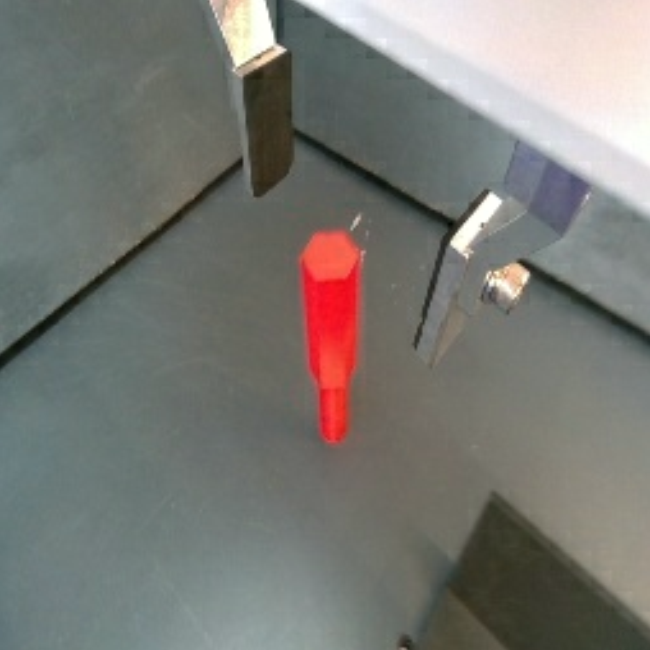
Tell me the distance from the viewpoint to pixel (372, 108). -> Looking through the camera, pixel (372, 108) is about 33.1 cm away.
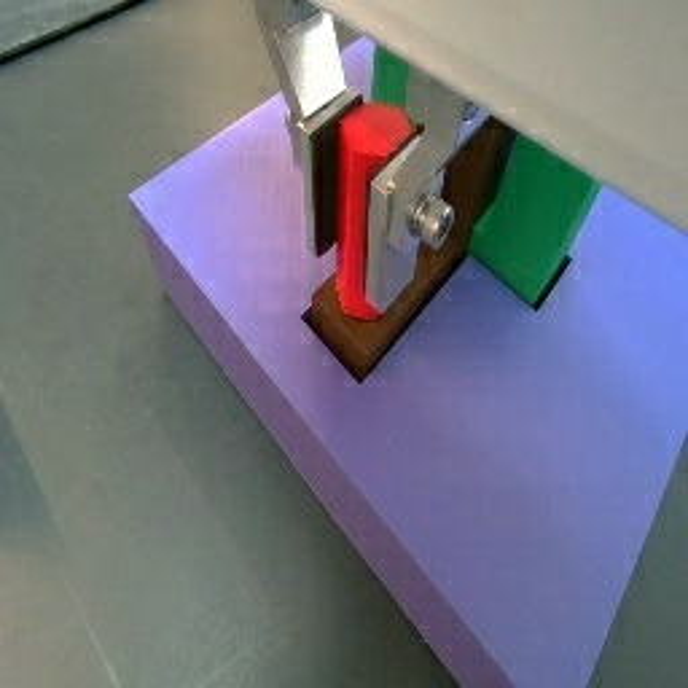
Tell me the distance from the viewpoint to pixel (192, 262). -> Looking through the camera, pixel (192, 262) is about 18.4 cm away.
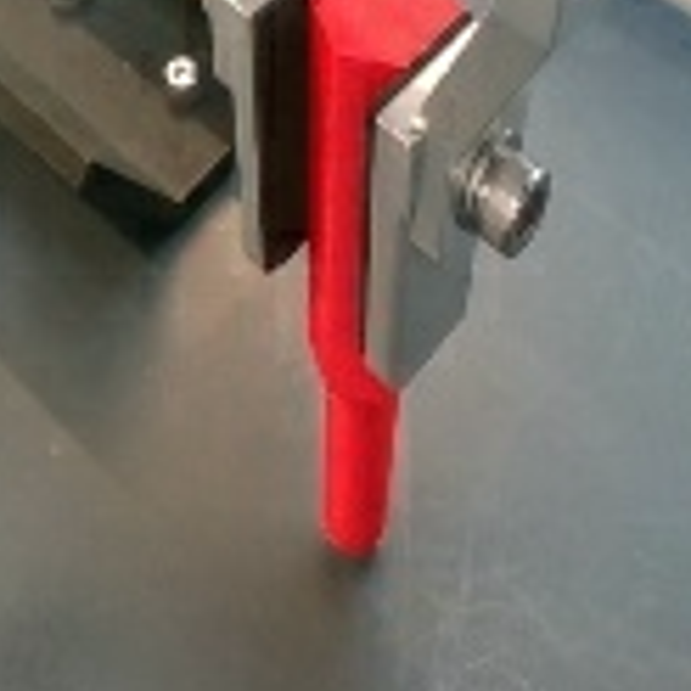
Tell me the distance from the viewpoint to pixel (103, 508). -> Looking through the camera, pixel (103, 508) is about 20.6 cm away.
